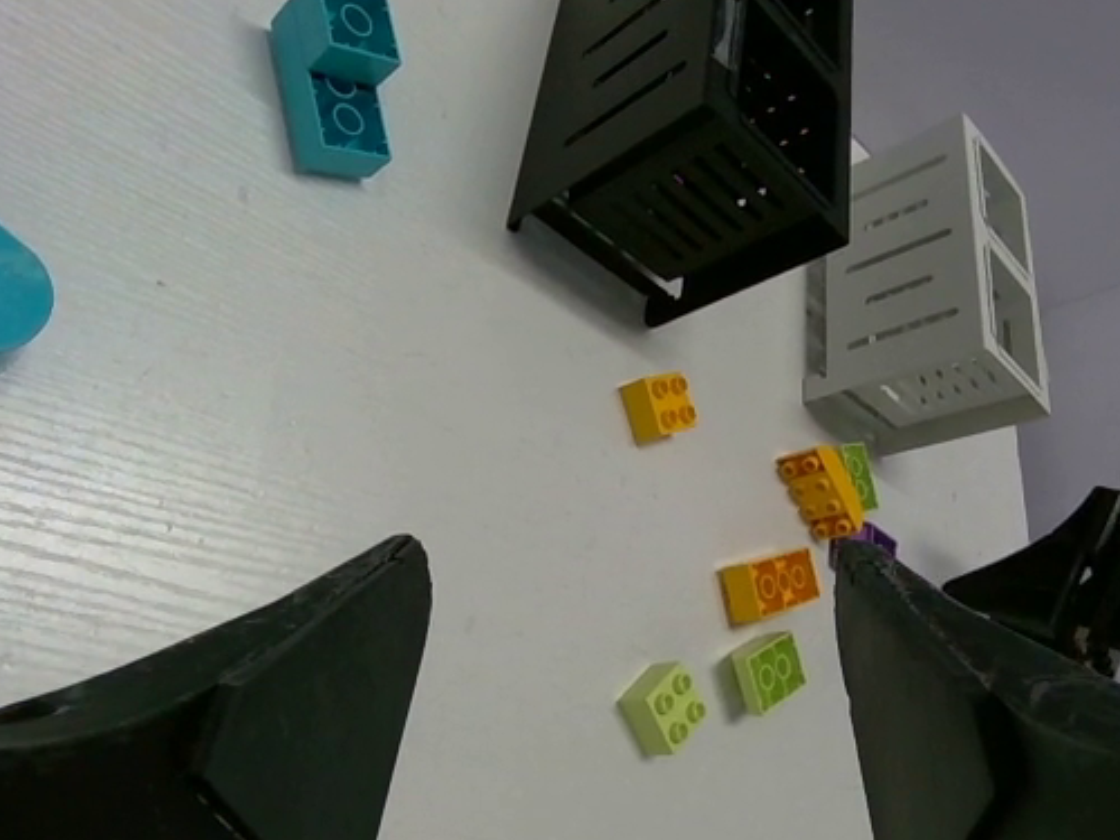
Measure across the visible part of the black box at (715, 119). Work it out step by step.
Physical size: about 16.0 cm
Edge pixels: (534, 119), (847, 119)
Apparent size = 847 - 534 = 313 px
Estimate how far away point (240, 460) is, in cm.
31.1
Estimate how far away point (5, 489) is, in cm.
25.7
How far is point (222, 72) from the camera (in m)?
0.339
